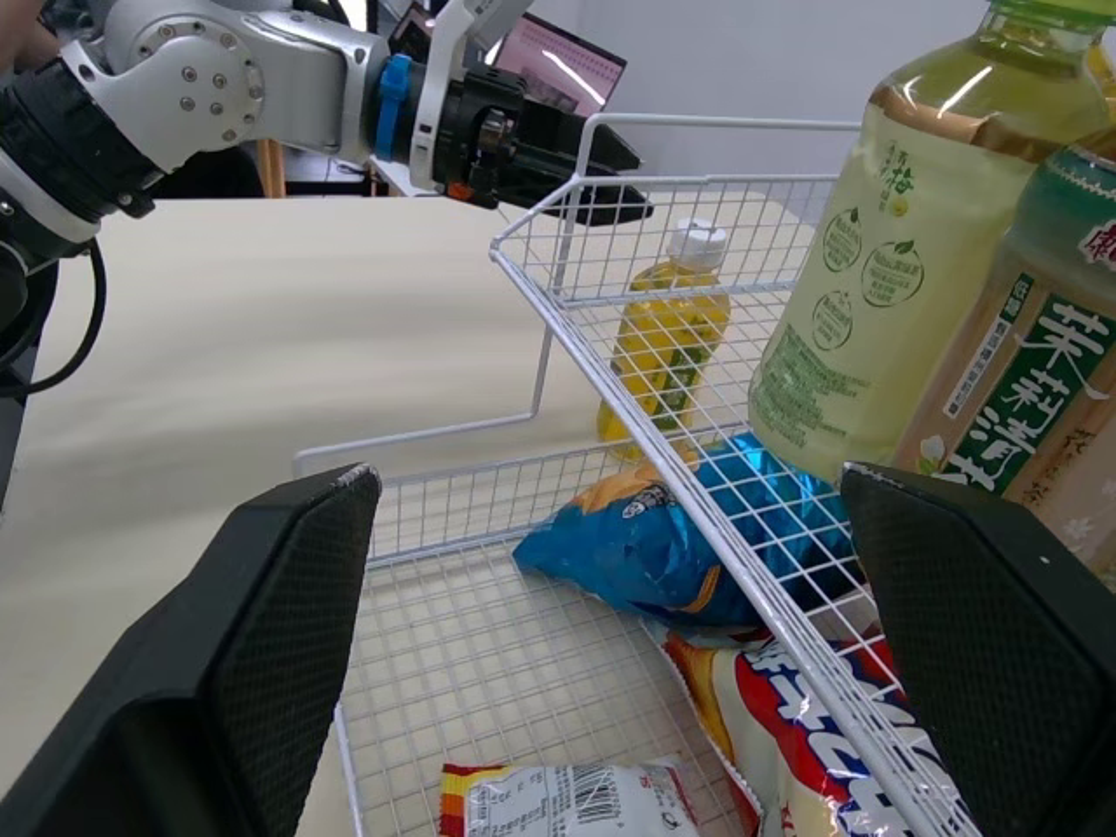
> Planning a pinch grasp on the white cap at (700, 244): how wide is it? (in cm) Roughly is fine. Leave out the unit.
3
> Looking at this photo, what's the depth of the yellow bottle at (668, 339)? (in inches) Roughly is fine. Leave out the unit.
15
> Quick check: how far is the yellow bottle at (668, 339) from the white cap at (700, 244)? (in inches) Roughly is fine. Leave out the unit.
2
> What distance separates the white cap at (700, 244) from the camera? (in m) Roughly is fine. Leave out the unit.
0.36
